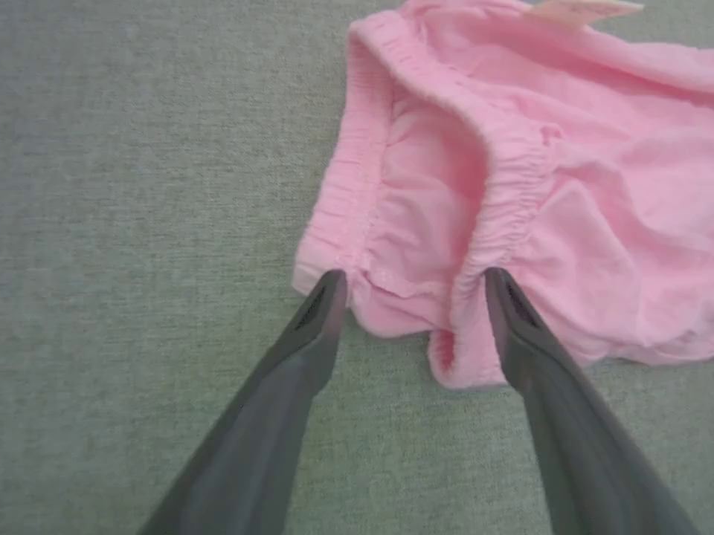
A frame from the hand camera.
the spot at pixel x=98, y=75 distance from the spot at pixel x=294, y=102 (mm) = 72
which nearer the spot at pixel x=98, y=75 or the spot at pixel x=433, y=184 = spot at pixel x=433, y=184
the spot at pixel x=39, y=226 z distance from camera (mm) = 125
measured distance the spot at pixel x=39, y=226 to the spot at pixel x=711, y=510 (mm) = 266
